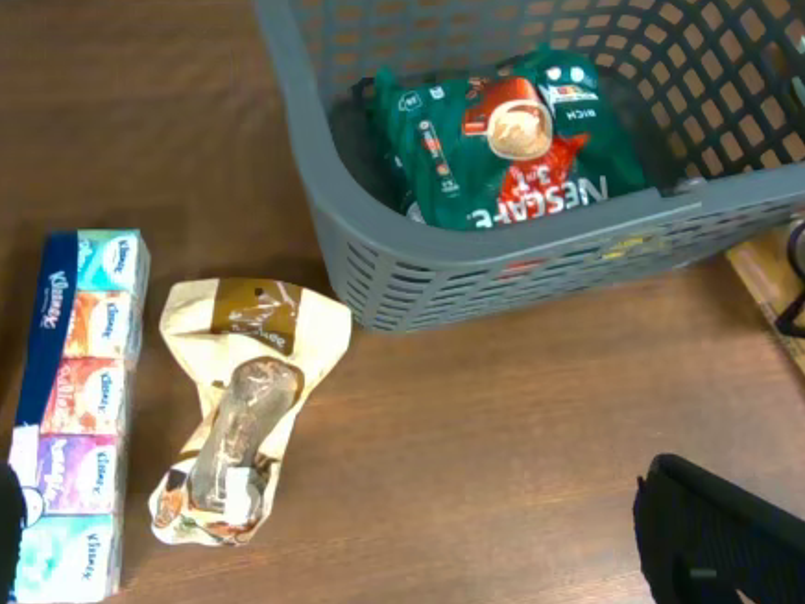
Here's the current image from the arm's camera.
If the wrist camera were remounted upside down, on which side of the tissue multipack would the gripper show up in its photos, right or left?

left

Dragging the mouse pointer from the beige snack packet at (255, 333) to the tissue multipack in this image, which way would it move, right or left?

left

